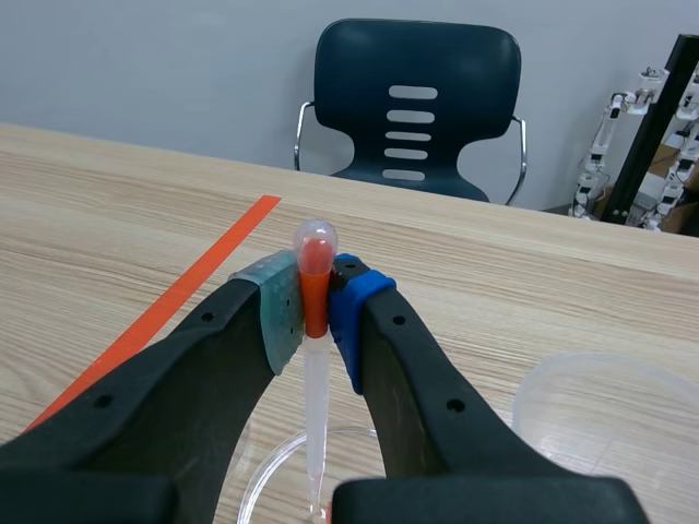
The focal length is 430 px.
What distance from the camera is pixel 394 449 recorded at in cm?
7.7

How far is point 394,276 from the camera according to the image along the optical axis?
1.075 feet

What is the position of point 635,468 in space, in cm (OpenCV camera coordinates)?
(14.1, 10.6, 21.3)

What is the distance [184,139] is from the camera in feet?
3.295

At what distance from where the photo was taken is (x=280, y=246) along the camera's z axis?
13.95 inches

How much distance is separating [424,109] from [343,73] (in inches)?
7.73

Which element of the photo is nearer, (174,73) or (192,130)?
(174,73)

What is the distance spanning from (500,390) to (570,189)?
62.58 inches

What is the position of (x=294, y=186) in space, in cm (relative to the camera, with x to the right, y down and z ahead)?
(-6.3, -7.5, 43.8)

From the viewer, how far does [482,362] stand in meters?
0.264

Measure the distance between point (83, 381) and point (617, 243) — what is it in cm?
41.9

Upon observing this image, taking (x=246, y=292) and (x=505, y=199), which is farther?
(x=505, y=199)

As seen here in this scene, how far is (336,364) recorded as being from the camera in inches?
10.17

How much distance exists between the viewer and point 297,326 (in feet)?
0.367

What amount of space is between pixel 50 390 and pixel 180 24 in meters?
0.849

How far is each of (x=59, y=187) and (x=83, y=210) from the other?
6.2 centimetres

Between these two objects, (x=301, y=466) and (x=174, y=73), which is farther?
(x=174, y=73)

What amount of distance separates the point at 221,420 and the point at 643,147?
167.0cm

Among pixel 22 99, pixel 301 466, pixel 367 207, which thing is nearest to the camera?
pixel 301 466

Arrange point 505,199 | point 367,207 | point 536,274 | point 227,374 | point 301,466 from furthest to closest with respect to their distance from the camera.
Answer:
point 505,199
point 367,207
point 536,274
point 301,466
point 227,374

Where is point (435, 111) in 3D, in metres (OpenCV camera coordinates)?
(0.178, -0.332, 0.959)

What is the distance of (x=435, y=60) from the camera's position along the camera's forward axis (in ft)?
2.968

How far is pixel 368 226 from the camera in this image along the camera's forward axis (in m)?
0.383
